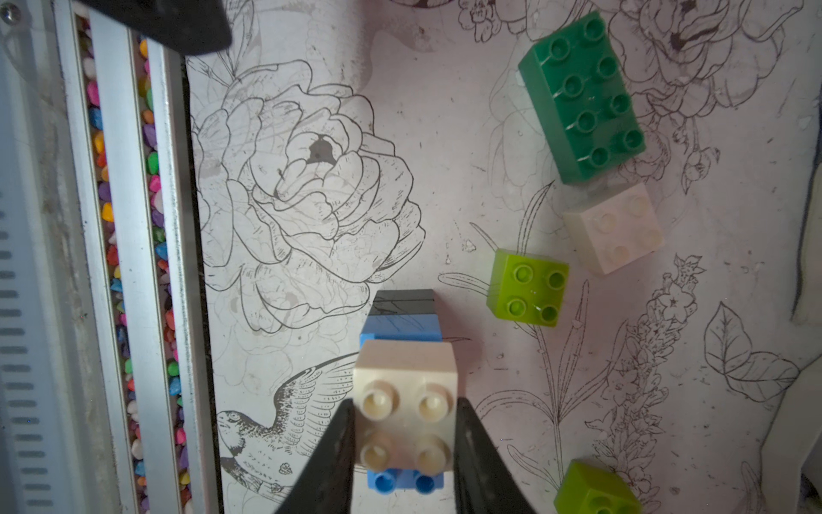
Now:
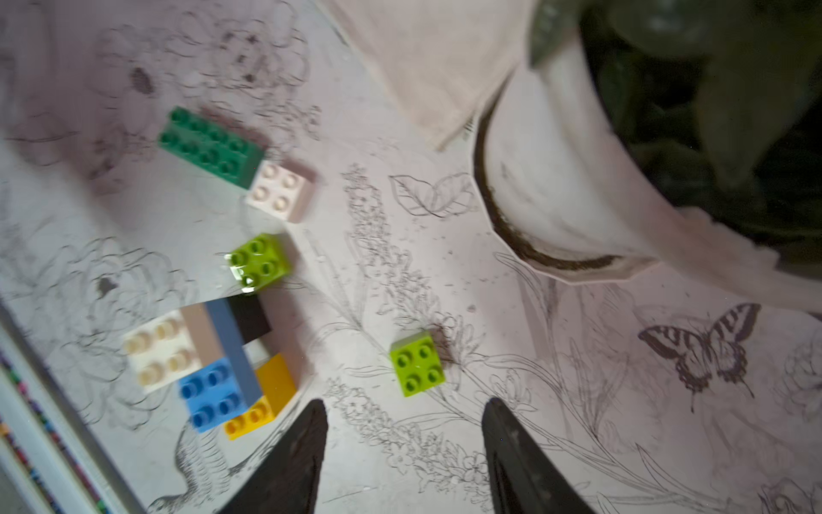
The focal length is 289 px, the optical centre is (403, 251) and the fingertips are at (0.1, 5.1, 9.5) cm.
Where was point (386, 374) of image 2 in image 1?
[545, 481]
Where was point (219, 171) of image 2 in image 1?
[586, 153]
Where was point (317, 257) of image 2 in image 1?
[574, 319]
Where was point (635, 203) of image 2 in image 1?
out of view
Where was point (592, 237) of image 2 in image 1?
out of view
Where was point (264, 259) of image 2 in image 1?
[554, 300]
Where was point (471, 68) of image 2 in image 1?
out of view
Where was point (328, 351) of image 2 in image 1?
[508, 416]
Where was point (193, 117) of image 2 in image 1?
[606, 48]
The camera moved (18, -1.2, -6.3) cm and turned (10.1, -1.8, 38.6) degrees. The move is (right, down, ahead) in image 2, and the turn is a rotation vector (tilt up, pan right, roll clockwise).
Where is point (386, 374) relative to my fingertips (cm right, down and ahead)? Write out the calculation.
In image 1: (545, 481)
Lens distortion: small
Corrected for the turn = (545, 481) rotated by (-10.1, 1.8, -38.6) degrees = (726, 404)
Shift in x = 726 - 386 = 340 px
Pixels from centre = 726 - 403 = 323 px
Depth = (focal length × move right - pixels from centre × move ahead) / shift = (289 × 18 - 323 × (-6.3)) / 340 = (5202 - (-2034.9)) / 340 = 7236.9 / 340 = 21.3 cm
Right of the camera ≈ -1.2 cm
Down from the camera ≈ 8.4 cm
From the fingertips = (right, down, depth) - fingertips = (-1.2, 8.4, 21.3) - (0.1, 5.1, 9.5) = (-1.3, 3.3, 11.8) cm
If I closed now, would that point be between the fingertips? no
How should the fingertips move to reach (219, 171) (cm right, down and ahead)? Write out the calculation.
In image 1: (586, 153)
Lens distortion: small
Corrected for the turn = (586, 153) rotated by (-10.1, 1.8, -38.6) degrees = (504, 114)
Shift in x = 504 - 219 = 285 px
Pixels from centre = 504 - 403 = 101 px
Depth = (focal length × move right - pixels from centre × move ahead) / shift = (289 × 18 - 101 × (-6.3)) / 285 = (5202 - (-636.3)) / 285 = 5838.3 / 285 = 20.5 cm
Right of the camera ≈ -13.0 cm
Down from the camera ≈ -5.3 cm
From the fingertips = (right, down, depth) - fingertips = (-13.0, -5.3, 20.5) - (0.1, 5.1, 9.5) = (-13.1, -10.4, 11.0) cm
If I closed now, would that point be between the fingertips? no
